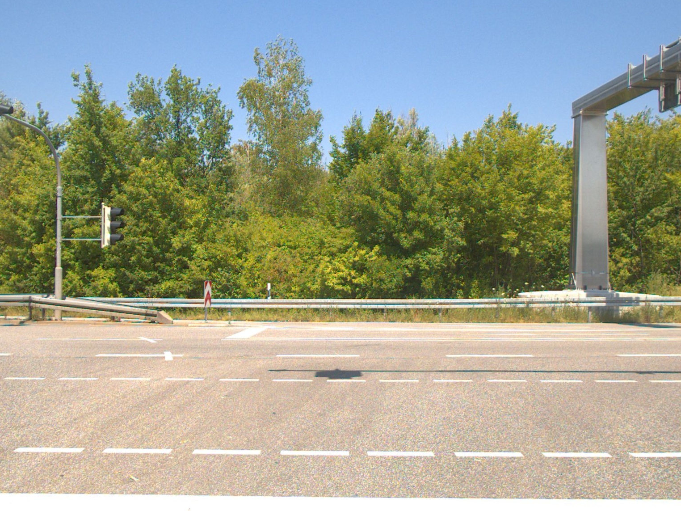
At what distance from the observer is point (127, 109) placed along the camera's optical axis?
122ft

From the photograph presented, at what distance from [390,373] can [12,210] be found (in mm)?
29869

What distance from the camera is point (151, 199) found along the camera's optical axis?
29608 mm

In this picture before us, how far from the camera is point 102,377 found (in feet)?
31.2

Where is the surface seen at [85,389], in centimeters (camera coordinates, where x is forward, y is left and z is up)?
(847, 302, -151)

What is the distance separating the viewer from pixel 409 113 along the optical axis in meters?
60.5

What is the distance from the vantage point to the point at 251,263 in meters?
29.5

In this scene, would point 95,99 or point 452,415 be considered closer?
point 452,415

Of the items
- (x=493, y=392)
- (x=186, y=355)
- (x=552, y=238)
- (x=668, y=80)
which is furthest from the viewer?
(x=552, y=238)

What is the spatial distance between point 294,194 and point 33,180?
45.1 feet

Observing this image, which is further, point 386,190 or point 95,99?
point 95,99

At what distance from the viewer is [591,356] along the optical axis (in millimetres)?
11910

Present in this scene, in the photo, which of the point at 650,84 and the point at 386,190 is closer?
the point at 650,84

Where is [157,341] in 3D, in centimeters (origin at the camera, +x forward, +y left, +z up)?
(1503, 384, -172)

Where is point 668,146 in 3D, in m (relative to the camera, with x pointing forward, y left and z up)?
(32.98, -14.87, 4.72)

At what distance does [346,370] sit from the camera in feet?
33.8

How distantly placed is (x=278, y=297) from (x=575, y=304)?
1115 centimetres

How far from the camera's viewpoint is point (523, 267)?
101ft

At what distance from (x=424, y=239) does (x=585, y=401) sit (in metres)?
20.0

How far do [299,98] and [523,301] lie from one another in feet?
62.5

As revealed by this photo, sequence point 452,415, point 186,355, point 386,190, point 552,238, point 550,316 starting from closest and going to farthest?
point 452,415
point 186,355
point 550,316
point 386,190
point 552,238

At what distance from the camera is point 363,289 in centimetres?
2873

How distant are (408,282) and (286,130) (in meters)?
13.4
